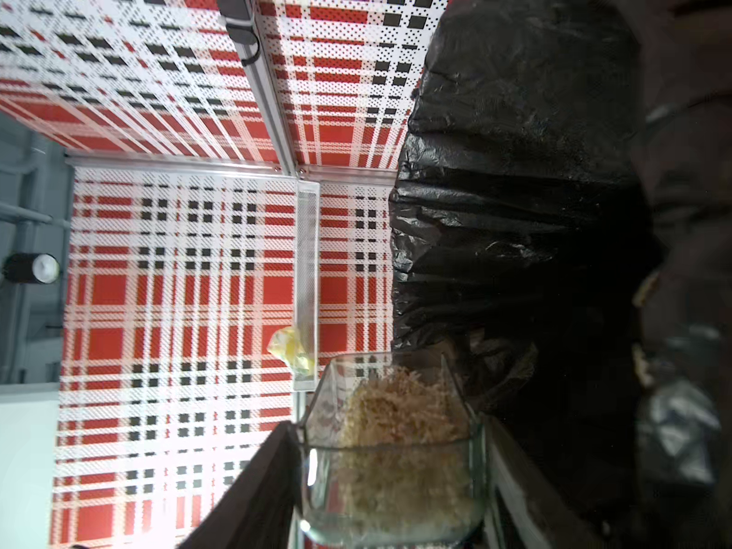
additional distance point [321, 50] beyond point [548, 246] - 19.9 centimetres
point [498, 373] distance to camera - 20.9 centimetres
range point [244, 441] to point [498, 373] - 75.4 centimetres
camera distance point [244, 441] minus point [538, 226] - 54.1 centimetres
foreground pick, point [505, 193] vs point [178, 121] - Point [505, 193]
